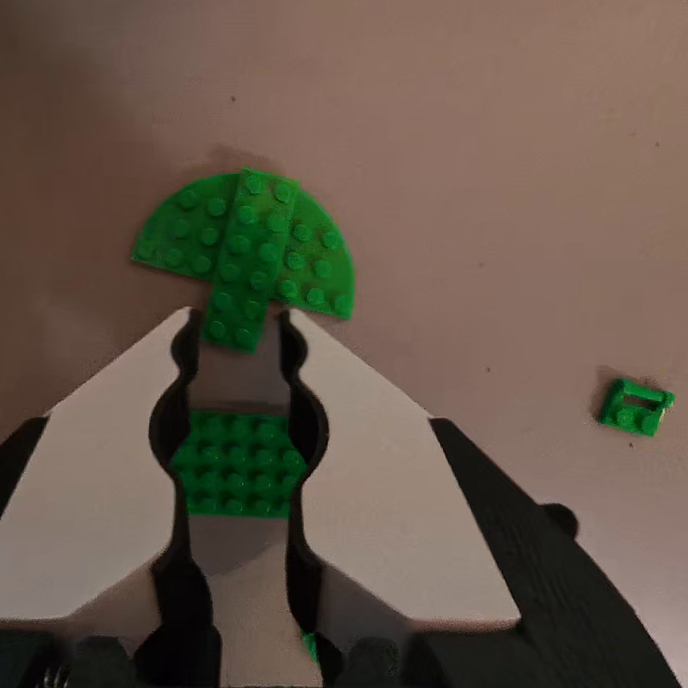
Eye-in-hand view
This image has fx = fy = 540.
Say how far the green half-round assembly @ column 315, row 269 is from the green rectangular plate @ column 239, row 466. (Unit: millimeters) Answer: approximately 62 millimeters
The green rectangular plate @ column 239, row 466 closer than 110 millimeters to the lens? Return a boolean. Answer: false
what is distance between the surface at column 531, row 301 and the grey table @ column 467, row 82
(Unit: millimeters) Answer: approximately 63 millimeters
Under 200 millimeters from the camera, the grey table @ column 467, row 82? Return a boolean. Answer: true
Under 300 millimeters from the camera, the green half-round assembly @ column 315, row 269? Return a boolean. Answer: true
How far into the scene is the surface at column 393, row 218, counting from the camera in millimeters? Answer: approximately 158 millimeters
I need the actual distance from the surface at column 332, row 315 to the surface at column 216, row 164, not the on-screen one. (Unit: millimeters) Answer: approximately 53 millimeters
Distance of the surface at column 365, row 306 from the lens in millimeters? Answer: approximately 161 millimeters
